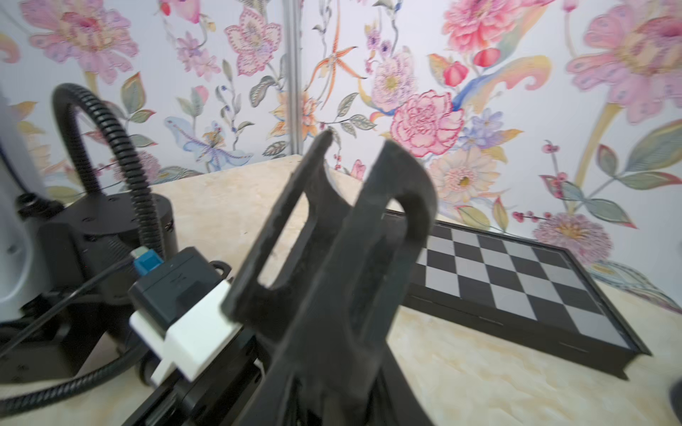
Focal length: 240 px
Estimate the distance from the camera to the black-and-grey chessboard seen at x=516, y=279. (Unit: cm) approx. 29.1 cm
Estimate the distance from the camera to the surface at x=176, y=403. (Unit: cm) approx. 13.9 cm
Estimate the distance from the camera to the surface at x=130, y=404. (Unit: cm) approx. 19.4 cm
